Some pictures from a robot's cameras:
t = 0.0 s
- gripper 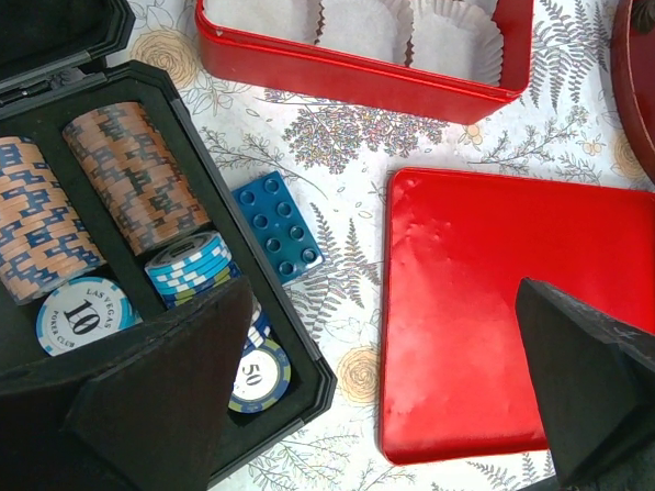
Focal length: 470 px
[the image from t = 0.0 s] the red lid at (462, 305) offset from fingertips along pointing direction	9.8 centimeters.
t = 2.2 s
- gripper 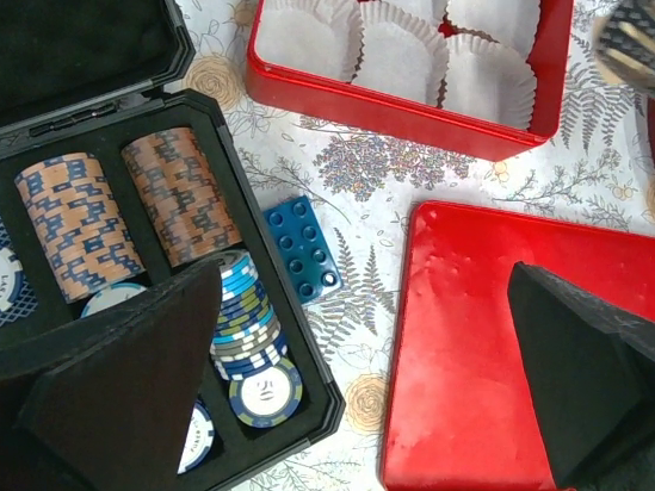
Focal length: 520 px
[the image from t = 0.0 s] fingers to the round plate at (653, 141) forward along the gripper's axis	24.0 centimeters.
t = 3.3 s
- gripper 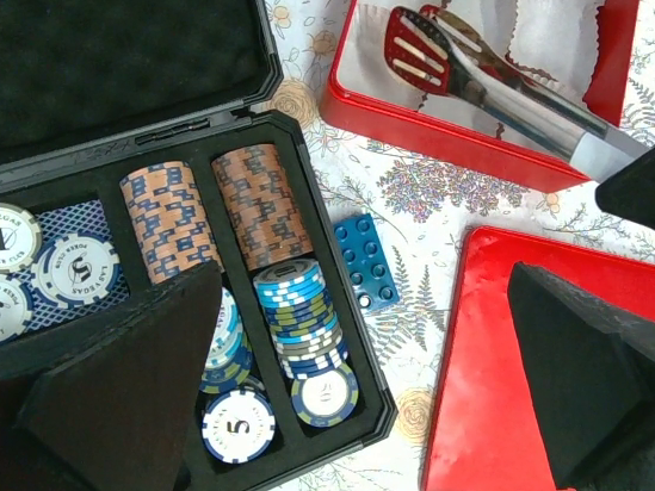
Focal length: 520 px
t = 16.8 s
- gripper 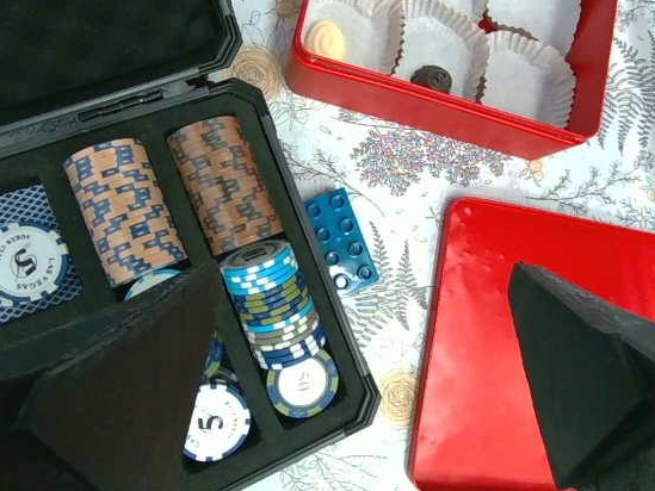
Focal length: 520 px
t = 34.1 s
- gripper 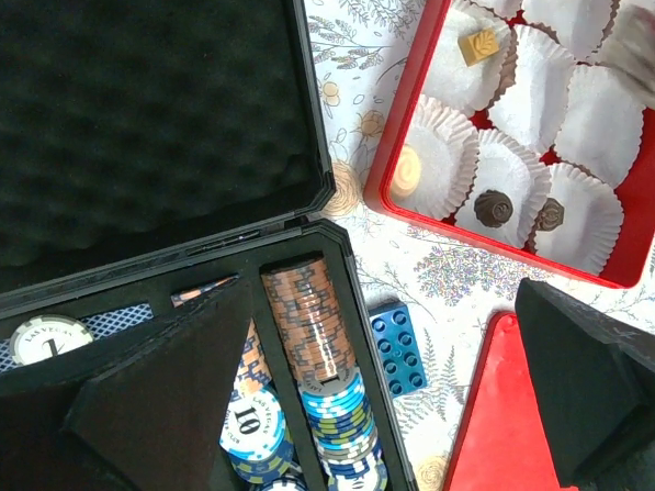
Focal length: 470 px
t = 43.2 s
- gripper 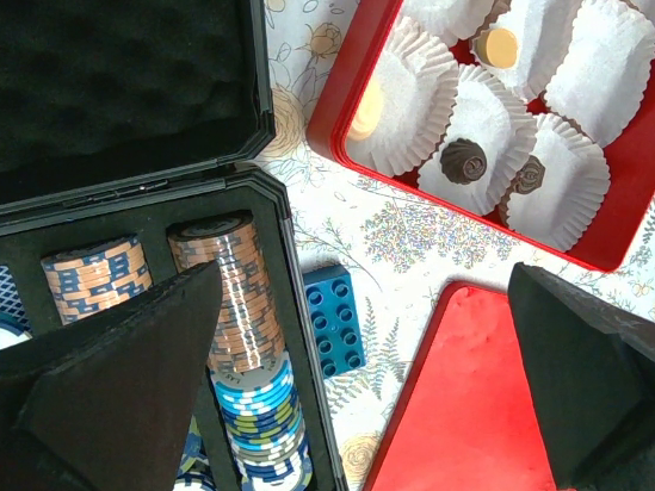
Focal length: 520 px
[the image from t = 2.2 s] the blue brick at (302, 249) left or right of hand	Left.
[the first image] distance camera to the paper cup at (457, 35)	34.8 centimeters.
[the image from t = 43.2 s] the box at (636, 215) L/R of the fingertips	Right.
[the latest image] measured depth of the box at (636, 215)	31.8 centimeters.
